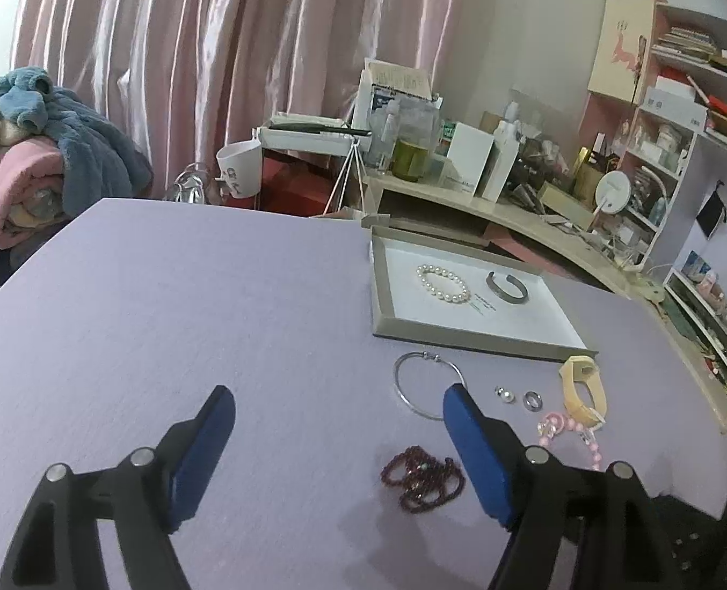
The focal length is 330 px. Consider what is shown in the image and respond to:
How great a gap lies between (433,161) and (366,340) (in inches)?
26.66

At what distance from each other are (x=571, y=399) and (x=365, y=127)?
2.476ft

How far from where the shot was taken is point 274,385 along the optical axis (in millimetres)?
239

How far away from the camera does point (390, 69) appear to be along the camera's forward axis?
0.760m

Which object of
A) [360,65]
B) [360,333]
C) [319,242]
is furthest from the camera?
[360,65]

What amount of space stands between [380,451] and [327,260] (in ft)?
0.799

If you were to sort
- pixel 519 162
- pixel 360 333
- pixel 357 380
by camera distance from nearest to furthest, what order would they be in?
pixel 357 380 → pixel 360 333 → pixel 519 162

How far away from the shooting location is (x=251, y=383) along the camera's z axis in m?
0.235

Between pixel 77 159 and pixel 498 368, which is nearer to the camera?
pixel 498 368

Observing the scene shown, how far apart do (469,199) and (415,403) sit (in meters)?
0.721

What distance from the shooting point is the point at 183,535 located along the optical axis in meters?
0.132

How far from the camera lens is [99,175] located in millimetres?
628

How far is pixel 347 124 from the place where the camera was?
0.888 m

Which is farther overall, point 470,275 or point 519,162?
point 519,162

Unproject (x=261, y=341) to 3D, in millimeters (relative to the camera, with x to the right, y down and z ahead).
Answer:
(-87, 40, 272)

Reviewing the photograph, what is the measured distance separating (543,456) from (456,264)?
1.351ft

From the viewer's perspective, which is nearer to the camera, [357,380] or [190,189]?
[357,380]

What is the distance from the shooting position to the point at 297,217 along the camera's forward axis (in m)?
0.472

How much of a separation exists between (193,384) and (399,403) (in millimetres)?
163

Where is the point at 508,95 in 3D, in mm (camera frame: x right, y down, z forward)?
(551, -743, 983)

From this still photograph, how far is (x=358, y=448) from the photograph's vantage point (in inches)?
8.41

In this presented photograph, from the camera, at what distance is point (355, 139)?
657 millimetres

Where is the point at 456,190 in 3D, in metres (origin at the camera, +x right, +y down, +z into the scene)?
(0.262, -0.291, 0.864)
